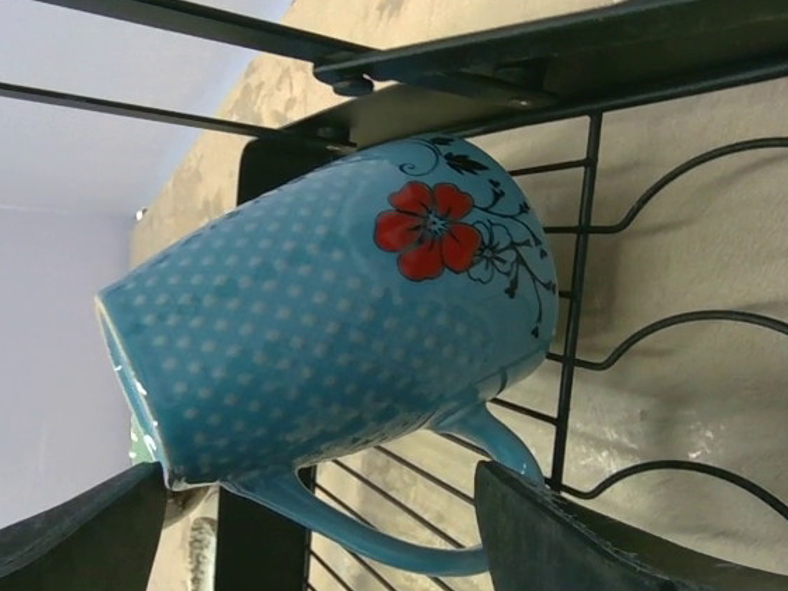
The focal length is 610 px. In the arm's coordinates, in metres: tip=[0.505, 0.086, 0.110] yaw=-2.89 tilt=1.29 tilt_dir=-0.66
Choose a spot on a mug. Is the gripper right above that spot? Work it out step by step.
Mug: at (324, 329)
Spot straight below the gripper: (315, 466)
Offset right in the picture ~ 0.026 m
Offset up in the picture ~ 0.030 m
Picture right, in the arm's axes = (cos(yaw), sin(yaw)) = (cos(-2.89), sin(-2.89)) = (-0.969, -0.249)
Picture up, in the arm's axes = (-sin(yaw), cos(yaw)) = (0.249, -0.969)
Move = offset right * picture right + offset up * picture up = 0.026 * (-0.969, -0.249) + 0.030 * (0.249, -0.969) = (-0.018, -0.036) m
New position = tip + move = (0.505, 0.086) + (-0.018, -0.036) = (0.487, 0.050) m
Length of the move = sqrt((-0.018)**2 + (-0.036)**2) = 0.040 m
Lined up (within 0.02 m)? 0.040 >= 0.02, so no
